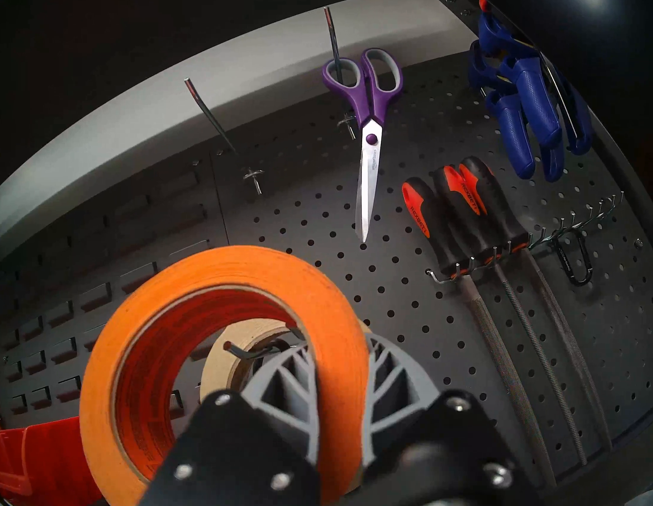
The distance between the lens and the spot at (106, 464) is 9cm.
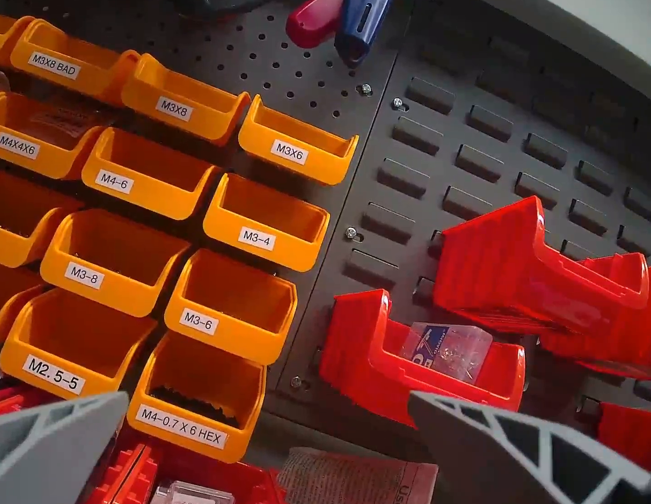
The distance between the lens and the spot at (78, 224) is 33cm.
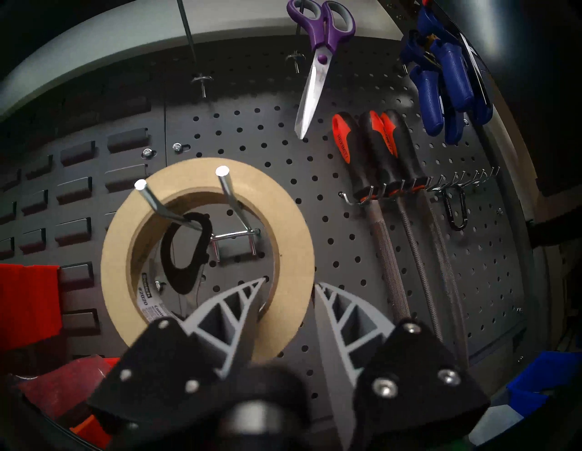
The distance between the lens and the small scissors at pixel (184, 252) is 22cm.
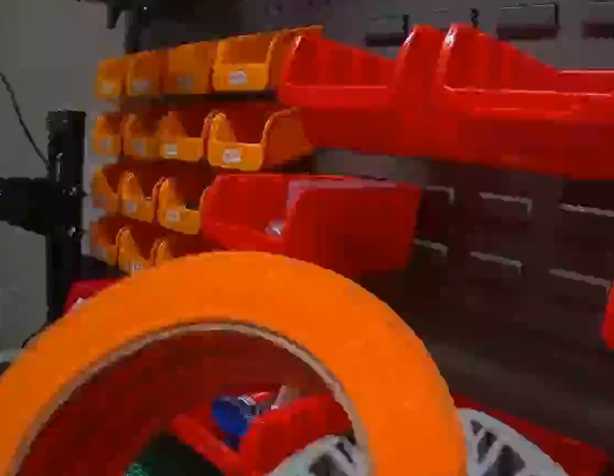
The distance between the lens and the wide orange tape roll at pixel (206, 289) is 13cm.
